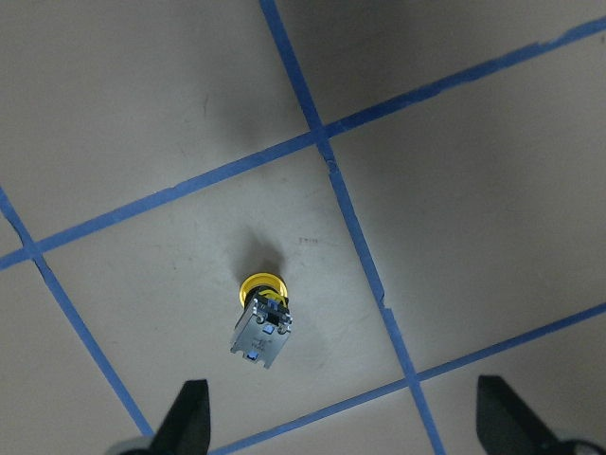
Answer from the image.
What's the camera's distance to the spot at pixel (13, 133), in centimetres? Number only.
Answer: 31.8
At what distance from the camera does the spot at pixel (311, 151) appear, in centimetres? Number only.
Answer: 33.7
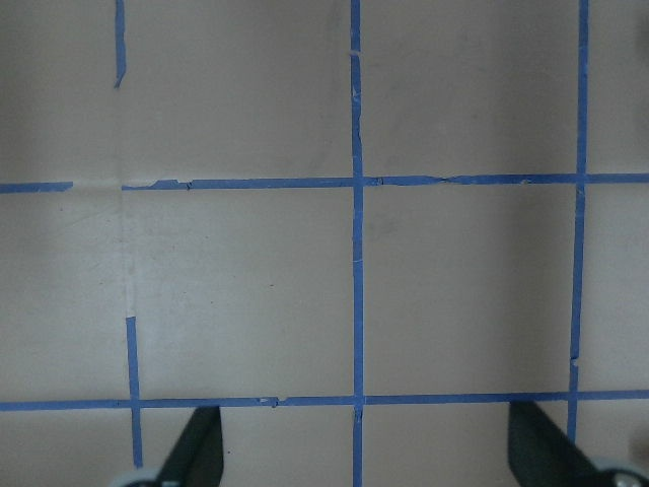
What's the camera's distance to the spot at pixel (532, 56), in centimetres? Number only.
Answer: 49.1
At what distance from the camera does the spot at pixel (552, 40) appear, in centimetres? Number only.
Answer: 49.0
